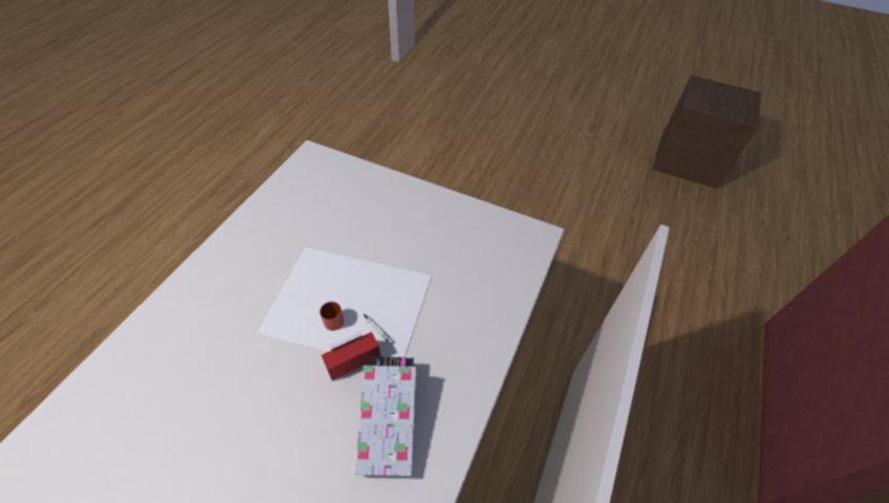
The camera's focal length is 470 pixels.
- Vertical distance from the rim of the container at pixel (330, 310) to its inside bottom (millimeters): 47
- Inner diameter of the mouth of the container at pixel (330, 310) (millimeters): 45
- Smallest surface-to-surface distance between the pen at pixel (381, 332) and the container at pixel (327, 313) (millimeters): 42
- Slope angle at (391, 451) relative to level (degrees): 17
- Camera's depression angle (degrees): 52
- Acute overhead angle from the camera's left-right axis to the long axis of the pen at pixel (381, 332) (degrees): 46
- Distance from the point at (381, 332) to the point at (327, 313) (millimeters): 133
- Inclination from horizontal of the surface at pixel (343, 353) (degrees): 0
